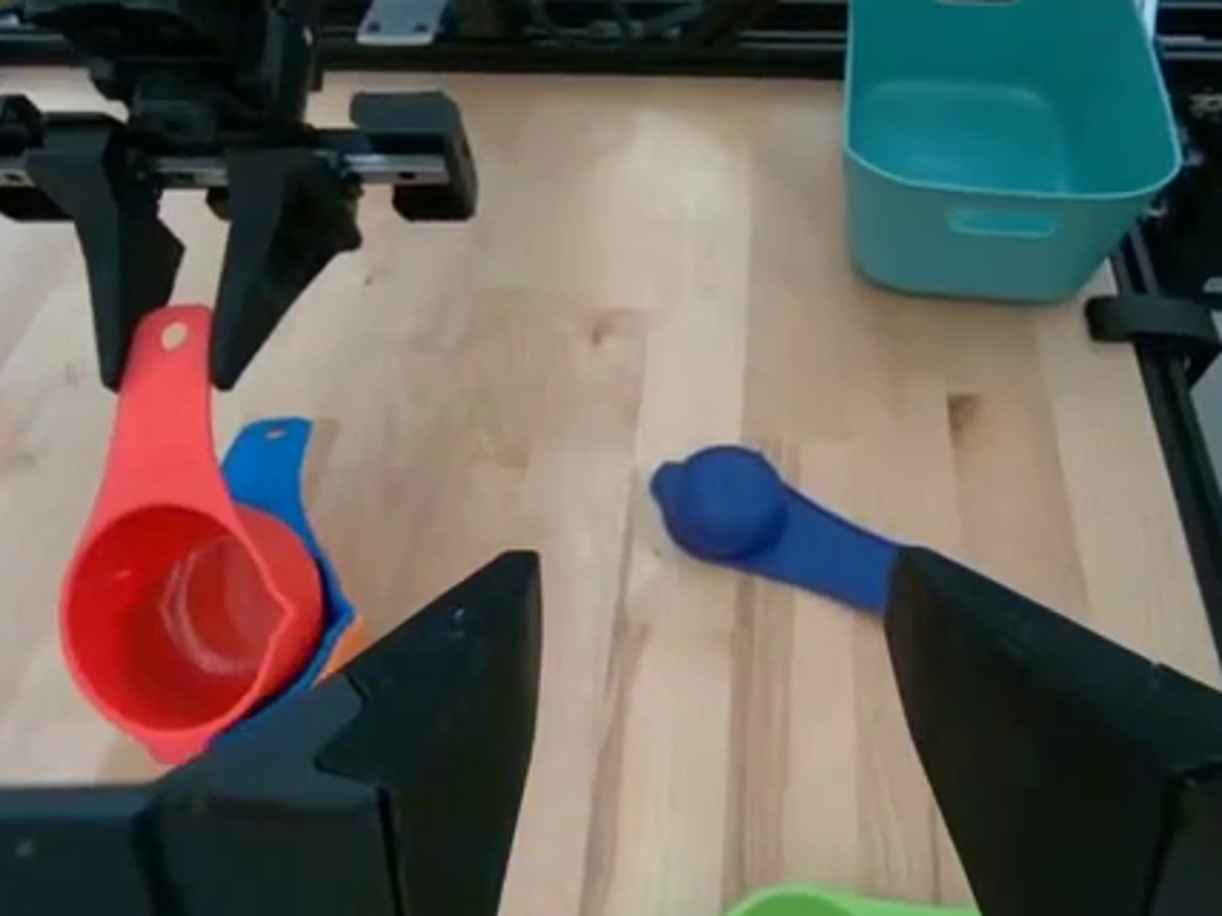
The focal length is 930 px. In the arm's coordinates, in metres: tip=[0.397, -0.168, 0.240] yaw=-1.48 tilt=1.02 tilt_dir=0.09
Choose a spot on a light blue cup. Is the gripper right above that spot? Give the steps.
Light blue cup: at (273, 479)
Spot straight below the gripper: below the image
Offset right in the image ≈ -0.148 m
Offset up in the image ≈ 0.154 m
Image right, in the arm's axes = (cos(yaw), sin(yaw)) = (cos(-1.48), sin(-1.48)) = (0.091, -0.996)
Image up, in the arm's axes = (-sin(yaw), cos(yaw)) = (0.996, 0.091)
Move = offset right * image right + offset up * image up = -0.148 * (0.091, -0.996) + 0.154 * (0.996, 0.091) = (0.140, 0.161) m
New position = tip + move = (0.397, -0.168) + (0.140, 0.161) = (0.537, -0.007) m
Length of the move = sqrt(0.140^2 + 0.161^2) = 0.213 m
Lined up (within 0.02 m)? 0.213 >= 0.02, so no
